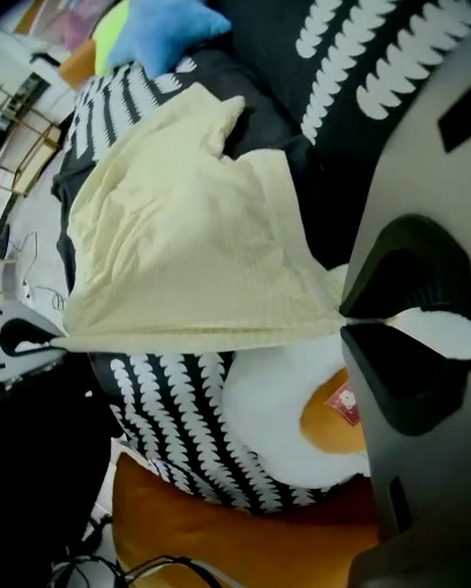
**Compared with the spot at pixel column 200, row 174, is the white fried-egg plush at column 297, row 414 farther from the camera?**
no

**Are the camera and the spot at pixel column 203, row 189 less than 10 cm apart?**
no

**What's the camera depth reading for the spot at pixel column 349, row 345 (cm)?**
8.1

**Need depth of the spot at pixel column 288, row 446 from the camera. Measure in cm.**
16.2

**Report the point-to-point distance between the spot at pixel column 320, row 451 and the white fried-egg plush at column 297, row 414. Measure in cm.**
7.4

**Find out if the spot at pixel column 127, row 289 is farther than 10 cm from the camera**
yes

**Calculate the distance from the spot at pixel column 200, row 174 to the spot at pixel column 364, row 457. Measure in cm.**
43.7

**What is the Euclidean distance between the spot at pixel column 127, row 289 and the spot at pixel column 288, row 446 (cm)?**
30.5

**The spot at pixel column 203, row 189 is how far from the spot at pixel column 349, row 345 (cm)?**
24.0

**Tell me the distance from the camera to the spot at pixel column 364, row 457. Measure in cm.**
12.5

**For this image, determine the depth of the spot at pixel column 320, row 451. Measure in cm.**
15.1

